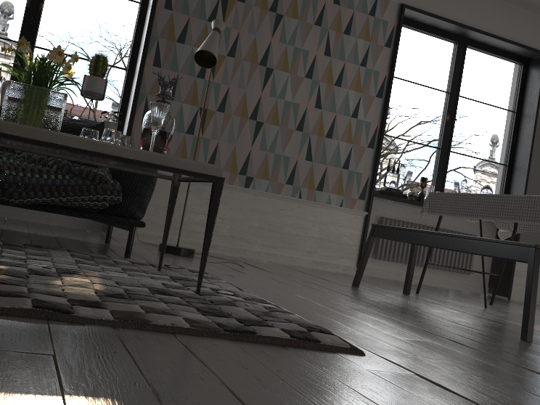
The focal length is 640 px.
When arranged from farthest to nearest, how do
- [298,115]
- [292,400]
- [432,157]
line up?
[432,157] → [298,115] → [292,400]

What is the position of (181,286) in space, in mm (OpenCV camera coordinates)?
(-351, 332, 2568)

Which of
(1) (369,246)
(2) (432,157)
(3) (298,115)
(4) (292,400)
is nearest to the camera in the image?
(4) (292,400)

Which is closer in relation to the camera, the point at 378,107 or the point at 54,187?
the point at 54,187

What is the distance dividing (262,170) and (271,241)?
63 centimetres

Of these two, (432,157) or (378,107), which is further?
(432,157)

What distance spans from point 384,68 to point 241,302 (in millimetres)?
4244

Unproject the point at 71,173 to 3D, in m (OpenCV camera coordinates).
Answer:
(-1.06, -0.15, 3.41)

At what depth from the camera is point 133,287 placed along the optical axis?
226 cm

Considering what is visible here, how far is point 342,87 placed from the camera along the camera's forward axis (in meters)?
5.89

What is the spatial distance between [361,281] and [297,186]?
42.6 inches

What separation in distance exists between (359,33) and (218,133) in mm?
1686

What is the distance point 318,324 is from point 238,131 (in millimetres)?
3381

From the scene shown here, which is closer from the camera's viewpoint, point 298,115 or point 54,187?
point 54,187

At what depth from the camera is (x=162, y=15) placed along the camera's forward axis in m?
5.27

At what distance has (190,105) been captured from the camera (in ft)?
17.6

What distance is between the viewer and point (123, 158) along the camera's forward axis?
2.28m

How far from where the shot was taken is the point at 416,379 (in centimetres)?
168

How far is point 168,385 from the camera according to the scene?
1202 millimetres

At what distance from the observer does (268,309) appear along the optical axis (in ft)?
7.52

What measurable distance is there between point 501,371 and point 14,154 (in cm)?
268

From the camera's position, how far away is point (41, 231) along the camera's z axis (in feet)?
14.5

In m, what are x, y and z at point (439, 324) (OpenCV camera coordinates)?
(0.80, 0.58, 3.06)
